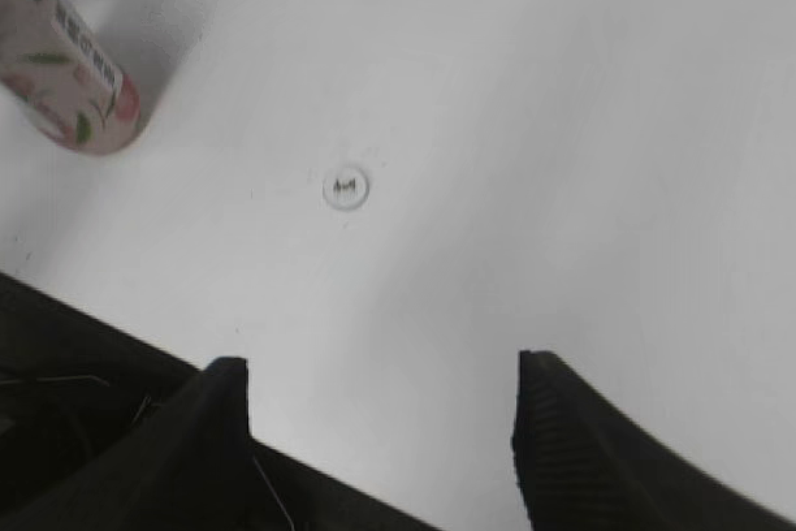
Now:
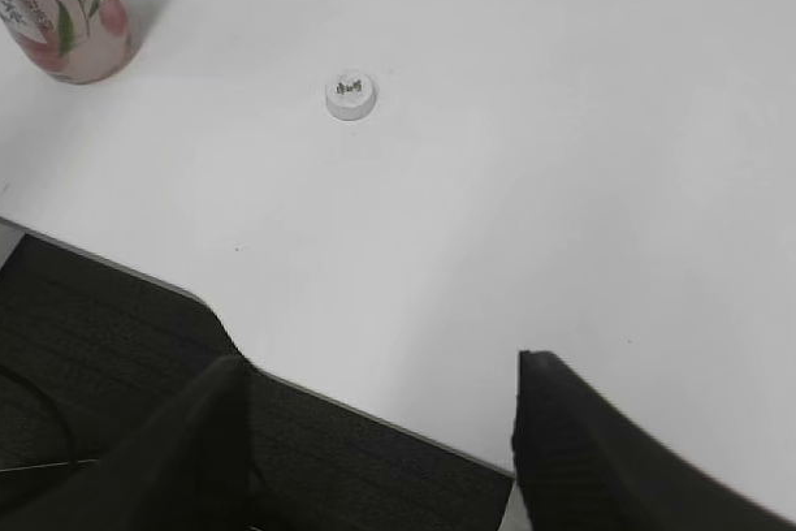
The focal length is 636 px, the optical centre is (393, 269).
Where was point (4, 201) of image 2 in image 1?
[28, 268]
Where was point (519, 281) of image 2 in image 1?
[477, 379]
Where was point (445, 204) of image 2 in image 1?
[421, 302]
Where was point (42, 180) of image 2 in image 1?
[63, 252]
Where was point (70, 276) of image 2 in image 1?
hidden
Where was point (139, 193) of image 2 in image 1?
[152, 271]
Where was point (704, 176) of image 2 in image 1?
[649, 293]
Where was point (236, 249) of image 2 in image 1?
[236, 331]
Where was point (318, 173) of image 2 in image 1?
[311, 263]
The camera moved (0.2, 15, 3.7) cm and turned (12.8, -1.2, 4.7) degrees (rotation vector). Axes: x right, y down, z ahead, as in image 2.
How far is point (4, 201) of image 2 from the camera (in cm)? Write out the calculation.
In image 1: (28, 268)
Lens distortion: small
With the camera's turn undone = (28, 268) rotated by (-12.8, 1.2, -4.7) degrees = (42, 442)
Parallax in y = 442 - 201 = 241 px
Pixels from centre = 442 - 269 = 173 px
Depth = (focal length * move down - pixels from centre * move ahead) / parallax = (636 * 15 - 173 * 3.7) / 241 = (9540 - 640.1) / 241 = 8899.9 / 241 = 36.9 cm
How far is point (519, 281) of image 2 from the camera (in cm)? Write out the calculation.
In image 1: (477, 379)
Lens distortion: small
With the camera's turn undone = (477, 379) rotated by (-12.8, 1.2, -4.7) degrees = (512, 526)
Parallax in y = 526 - 281 = 245 px
Pixels from centre = 526 - 269 = 257 px
Depth = (focal length * move down - pixels from centre * move ahead) / parallax = (636 * 15 - 257 * 3.7) / 245 = (9540 - 950.9) / 245 = 8589.1 / 245 = 35.1 cm
